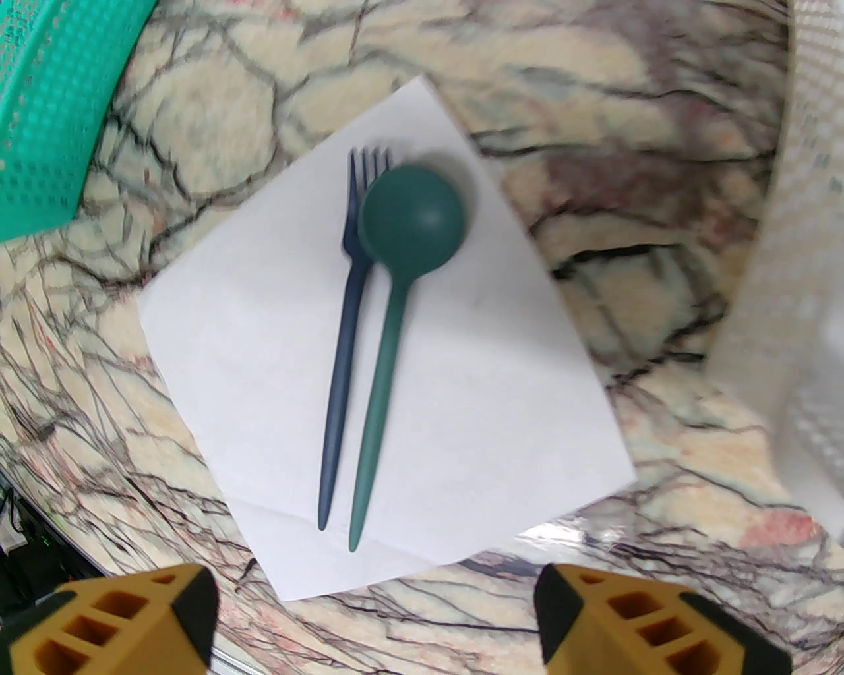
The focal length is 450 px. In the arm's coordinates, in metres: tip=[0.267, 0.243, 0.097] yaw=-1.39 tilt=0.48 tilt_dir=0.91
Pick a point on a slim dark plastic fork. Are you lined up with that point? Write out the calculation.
Slim dark plastic fork: pixel (340, 370)
Spot straight below the gripper: (462, 432)
Error right in the picture ~ -0.053 m
Error up in the picture ~ 0.024 m
Picture right, in the arm's axes = (cos(yaw), sin(yaw)) = (cos(-1.39), sin(-1.39)) = (0.180, -0.984)
Picture up, in the arm's axes = (-sin(yaw), cos(yaw)) = (0.984, 0.180)
Move = error right * picture right + error up * picture up = -0.053 * (0.180, -0.984) + 0.024 * (0.984, 0.180) = (0.014, 0.056) m
New position = tip + move = (0.267, 0.243) + (0.014, 0.056) = (0.281, 0.299) m
Distance to move = sqrt(0.014**2 + 0.056**2) = 0.058 m
Lined up (within 0.02 m)? 0.058 >= 0.02, so no
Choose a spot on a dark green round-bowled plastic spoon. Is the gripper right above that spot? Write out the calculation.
Dark green round-bowled plastic spoon: pixel (385, 342)
Spot straight below the gripper: (462, 432)
Error right in the picture ~ -0.032 m
Error up in the picture ~ 0.036 m
Picture right, in the arm's axes = (cos(yaw), sin(yaw)) = (cos(-1.39), sin(-1.39)) = (0.180, -0.984)
Picture up, in the arm's axes = (-sin(yaw), cos(yaw)) = (0.984, 0.180)
Move = error right * picture right + error up * picture up = -0.032 * (0.180, -0.984) + 0.036 * (0.984, 0.180) = (0.030, 0.038) m
New position = tip + move = (0.267, 0.243) + (0.030, 0.038) = (0.297, 0.281) m
Distance to move = sqrt(0.030**2 + 0.038**2) = 0.048 m
Lined up (within 0.02 m)? 0.048 >= 0.02, so no
